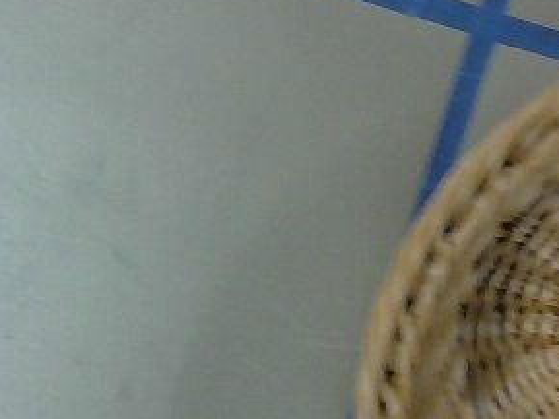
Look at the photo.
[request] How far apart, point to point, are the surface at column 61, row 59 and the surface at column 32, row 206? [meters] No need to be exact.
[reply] 0.06 meters
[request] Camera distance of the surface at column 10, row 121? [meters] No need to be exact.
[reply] 0.34 meters
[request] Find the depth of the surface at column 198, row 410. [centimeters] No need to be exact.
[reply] 36 centimeters
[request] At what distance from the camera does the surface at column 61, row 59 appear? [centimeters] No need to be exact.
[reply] 34 centimeters
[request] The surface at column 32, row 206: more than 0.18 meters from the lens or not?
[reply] Yes
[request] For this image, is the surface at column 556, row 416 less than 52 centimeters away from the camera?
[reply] Yes
